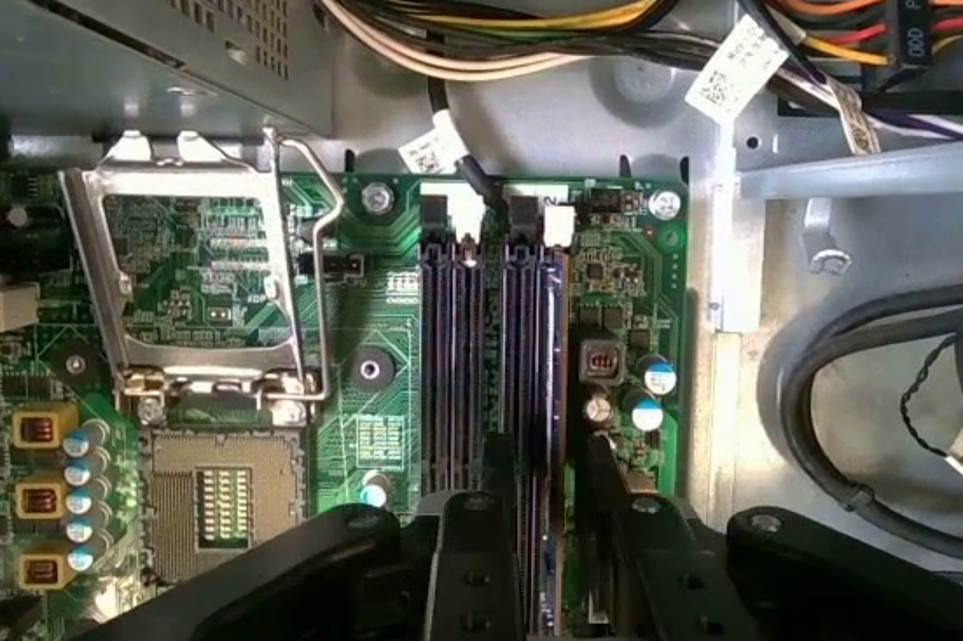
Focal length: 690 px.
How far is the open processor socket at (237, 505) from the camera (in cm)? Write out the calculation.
True span: about 4.0 cm
Edges: (145, 505), (303, 505)
Span in pixels = 303 - 145 = 158 px
Distance from the camera = focal length * true span / span in pixels = 690 * 4.0 / 158 = 17.5 cm
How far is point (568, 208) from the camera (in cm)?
15.8
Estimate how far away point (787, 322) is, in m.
0.192
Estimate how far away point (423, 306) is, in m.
0.169
